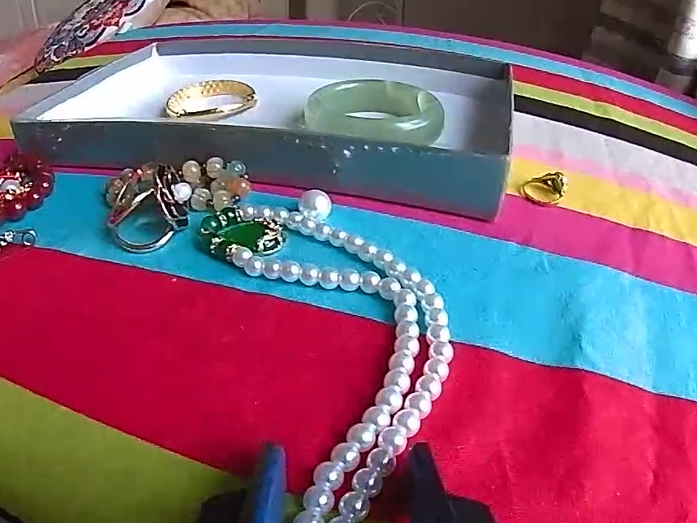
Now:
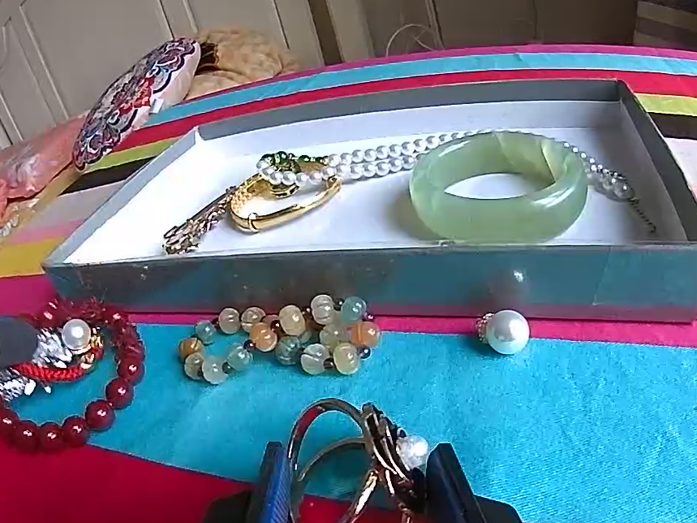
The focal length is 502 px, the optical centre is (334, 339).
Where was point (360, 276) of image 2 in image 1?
[248, 147]
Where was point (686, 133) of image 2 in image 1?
[560, 118]
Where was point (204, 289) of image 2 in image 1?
[133, 148]
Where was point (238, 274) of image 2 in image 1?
[160, 137]
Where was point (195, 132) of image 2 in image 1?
[153, 48]
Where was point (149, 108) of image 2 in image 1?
[117, 28]
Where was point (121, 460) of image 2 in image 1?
[44, 253]
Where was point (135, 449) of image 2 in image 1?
[56, 247]
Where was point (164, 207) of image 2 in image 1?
[114, 100]
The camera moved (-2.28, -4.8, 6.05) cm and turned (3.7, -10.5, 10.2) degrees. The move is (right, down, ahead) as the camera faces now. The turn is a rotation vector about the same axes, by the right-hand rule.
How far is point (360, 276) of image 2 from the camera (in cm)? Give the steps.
In image 1: (248, 147)
Lens distortion: too large to triangulate
Depth by eye ≈ 16.8 cm
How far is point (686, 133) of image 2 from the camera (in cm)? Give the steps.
In image 1: (560, 118)
Lens distortion: too large to triangulate
Depth by eye ≈ 23.3 cm
